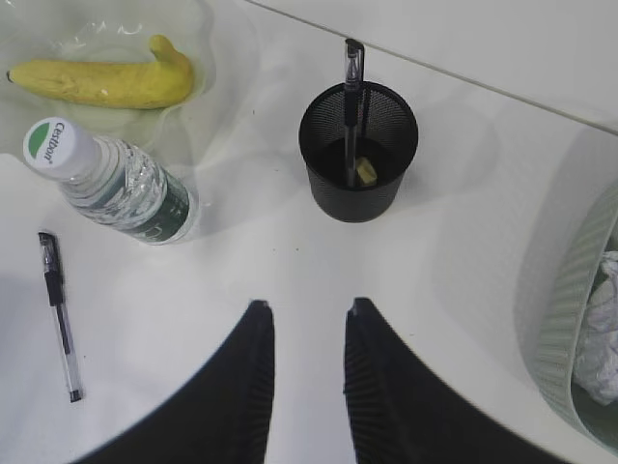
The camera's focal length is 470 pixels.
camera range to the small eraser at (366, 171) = 39.5 cm
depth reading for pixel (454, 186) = 41.9 cm
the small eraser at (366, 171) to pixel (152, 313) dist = 22.2 cm
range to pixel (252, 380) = 8.2 cm
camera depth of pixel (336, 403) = 38.5 cm
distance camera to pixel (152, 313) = 41.3 cm
